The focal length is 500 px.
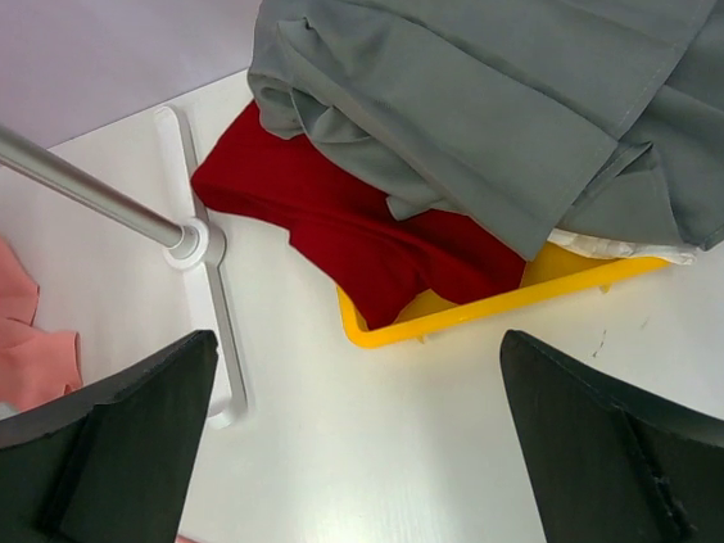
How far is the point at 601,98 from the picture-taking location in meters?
0.29

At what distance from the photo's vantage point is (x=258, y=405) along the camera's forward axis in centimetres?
45.2

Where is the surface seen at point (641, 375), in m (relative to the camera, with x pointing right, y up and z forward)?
(0.207, -0.077, 0.369)

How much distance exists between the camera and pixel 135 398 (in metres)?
0.10

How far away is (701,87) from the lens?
28.5 cm

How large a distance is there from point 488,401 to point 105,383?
1.113 feet

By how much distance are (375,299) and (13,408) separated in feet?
0.90

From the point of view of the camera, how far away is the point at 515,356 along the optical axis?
0.14m

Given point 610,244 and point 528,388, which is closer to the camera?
point 528,388

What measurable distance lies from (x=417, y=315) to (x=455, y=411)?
8.3 centimetres

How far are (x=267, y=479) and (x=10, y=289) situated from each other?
1.288ft

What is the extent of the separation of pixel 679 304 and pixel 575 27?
220 mm

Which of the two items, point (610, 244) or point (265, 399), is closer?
point (610, 244)

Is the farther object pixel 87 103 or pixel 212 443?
pixel 87 103

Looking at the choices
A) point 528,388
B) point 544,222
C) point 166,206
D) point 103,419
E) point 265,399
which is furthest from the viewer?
point 166,206

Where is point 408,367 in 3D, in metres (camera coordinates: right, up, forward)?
(0.039, -0.081, 0.423)

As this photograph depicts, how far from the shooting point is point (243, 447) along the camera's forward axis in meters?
0.44

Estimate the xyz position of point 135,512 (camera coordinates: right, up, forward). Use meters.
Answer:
(-0.044, -0.047, 0.097)

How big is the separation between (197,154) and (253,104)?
13.0cm

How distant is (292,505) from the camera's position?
1.356 ft

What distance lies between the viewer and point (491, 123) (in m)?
0.32

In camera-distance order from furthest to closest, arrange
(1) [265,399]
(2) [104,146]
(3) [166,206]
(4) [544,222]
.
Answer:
(2) [104,146] > (3) [166,206] > (1) [265,399] > (4) [544,222]

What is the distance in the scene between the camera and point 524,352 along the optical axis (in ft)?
0.43
